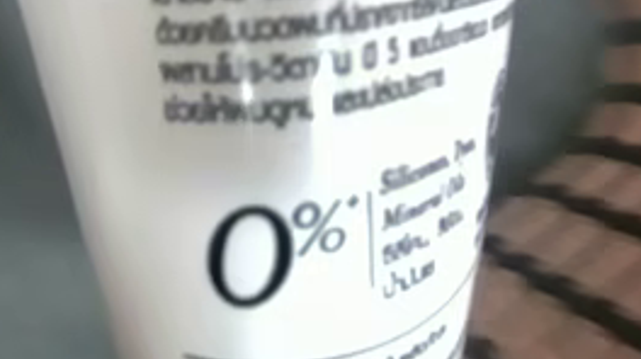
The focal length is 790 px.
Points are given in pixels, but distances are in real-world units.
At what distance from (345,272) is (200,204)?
0.011 m

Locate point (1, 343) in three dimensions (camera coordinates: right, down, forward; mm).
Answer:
(-122, 63, 301)

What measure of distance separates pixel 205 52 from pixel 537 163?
0.308m

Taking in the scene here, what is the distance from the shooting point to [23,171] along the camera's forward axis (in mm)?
295

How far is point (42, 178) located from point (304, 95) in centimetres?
27.0

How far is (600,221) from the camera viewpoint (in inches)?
11.38

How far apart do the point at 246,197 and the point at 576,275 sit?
24.2cm

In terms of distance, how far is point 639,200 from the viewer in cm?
28.7

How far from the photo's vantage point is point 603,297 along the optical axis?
10.23 inches

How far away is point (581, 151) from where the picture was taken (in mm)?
331

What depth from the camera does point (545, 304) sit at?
27.1 centimetres

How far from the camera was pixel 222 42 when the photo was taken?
0.048 meters

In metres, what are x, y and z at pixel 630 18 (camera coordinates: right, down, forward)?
(0.128, -0.067, 0.325)

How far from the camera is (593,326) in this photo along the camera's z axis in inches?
9.94

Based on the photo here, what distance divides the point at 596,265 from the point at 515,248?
0.036 meters

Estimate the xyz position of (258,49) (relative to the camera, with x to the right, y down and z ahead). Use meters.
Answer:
(-0.004, -0.008, 0.048)

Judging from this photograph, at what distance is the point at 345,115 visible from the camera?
0.050 metres
